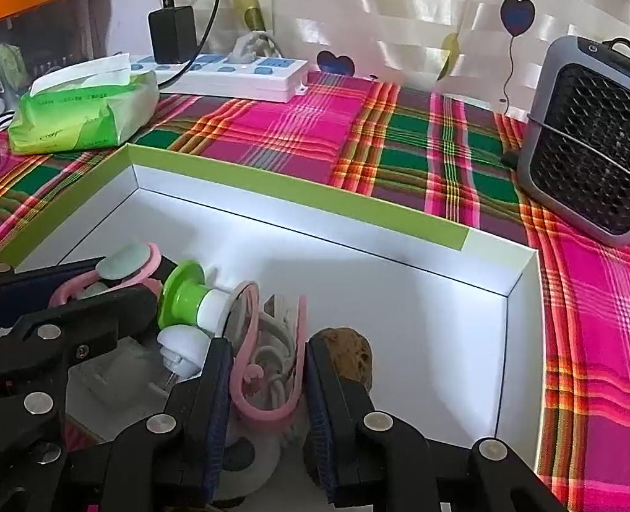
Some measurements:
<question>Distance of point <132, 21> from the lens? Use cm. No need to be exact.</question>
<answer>roughly 44 cm</answer>
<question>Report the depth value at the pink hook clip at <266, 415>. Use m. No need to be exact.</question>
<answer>roughly 0.10 m</answer>
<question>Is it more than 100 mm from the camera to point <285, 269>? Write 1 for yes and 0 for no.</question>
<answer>1</answer>
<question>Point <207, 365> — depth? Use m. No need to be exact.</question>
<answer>roughly 0.10 m</answer>
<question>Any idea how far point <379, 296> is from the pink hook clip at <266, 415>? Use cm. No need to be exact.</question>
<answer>roughly 9 cm</answer>
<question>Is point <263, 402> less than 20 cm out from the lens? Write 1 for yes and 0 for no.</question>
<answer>1</answer>
